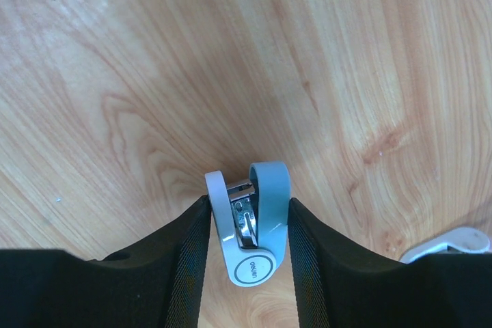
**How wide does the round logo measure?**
2.0 centimeters.

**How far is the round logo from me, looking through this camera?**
15.1 centimeters.

